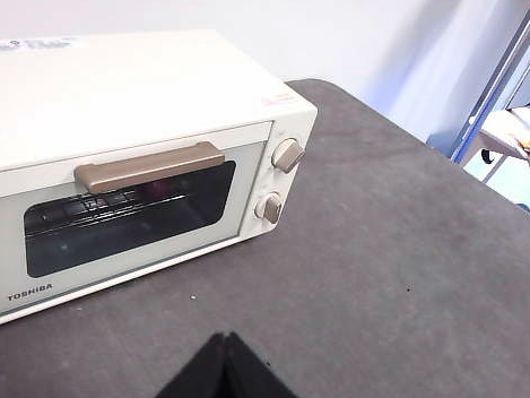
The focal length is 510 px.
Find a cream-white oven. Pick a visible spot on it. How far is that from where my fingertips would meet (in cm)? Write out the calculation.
Where the fingertips would meet: pixel (228, 370), depth: about 12.3 cm
Cream-white oven: pixel (88, 162), depth: about 41.4 cm
Ahead = object depth - fingertip depth = 41.4 - 12.3 = 29.1 cm
Right of the fingertips: about -11.1 cm
Down from the fingertips: about -9.8 cm
Straight-line distance = sqrt(ahead^2 + right^2 + down^2) = sqrt(29.1^2 + (-11.1)^2 + (-9.8)^2) = 32.7 cm
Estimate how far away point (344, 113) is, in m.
1.038
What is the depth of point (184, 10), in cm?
84.0
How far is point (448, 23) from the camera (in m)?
1.340
